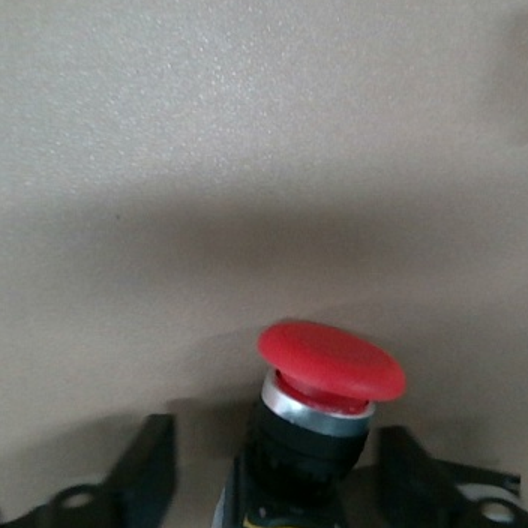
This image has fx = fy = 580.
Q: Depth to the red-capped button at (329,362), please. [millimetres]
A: 148 mm.
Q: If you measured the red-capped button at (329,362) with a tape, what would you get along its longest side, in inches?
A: 1.6 in.
